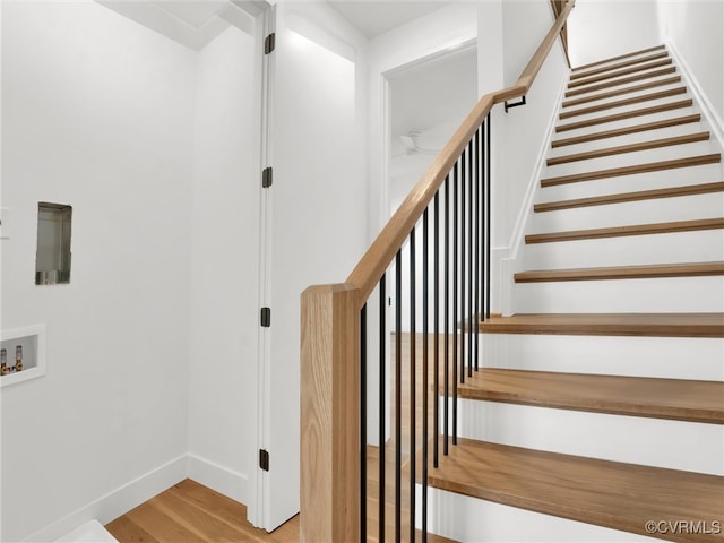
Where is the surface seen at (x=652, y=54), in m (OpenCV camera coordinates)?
(2.97, -2.21, 3.92)

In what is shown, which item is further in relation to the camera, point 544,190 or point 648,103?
point 648,103

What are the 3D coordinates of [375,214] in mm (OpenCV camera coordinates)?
(89, -391, 2625)

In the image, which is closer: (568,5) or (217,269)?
(217,269)

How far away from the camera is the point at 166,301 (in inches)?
90.3

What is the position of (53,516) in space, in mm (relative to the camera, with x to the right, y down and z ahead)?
(-1378, 1095, 1715)

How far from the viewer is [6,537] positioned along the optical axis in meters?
1.57

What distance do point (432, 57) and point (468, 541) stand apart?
2.52m

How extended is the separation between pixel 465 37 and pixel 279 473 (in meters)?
2.63

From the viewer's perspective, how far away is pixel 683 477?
1.04 meters

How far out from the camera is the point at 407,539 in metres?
1.40

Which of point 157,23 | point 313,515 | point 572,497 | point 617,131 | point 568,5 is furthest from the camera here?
point 568,5

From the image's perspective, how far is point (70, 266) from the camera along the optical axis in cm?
184

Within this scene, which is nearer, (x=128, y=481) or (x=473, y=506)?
(x=473, y=506)

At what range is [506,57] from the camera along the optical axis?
185 centimetres

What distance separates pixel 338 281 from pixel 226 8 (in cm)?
152

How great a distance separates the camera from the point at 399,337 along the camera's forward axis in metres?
0.91

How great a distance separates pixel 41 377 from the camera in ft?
5.61

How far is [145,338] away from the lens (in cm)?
217

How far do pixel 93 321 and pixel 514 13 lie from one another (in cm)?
266

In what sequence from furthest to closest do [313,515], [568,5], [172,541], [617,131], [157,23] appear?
[568,5]
[617,131]
[157,23]
[172,541]
[313,515]

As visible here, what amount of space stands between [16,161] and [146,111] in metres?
0.74

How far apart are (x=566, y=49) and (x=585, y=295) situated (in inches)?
131
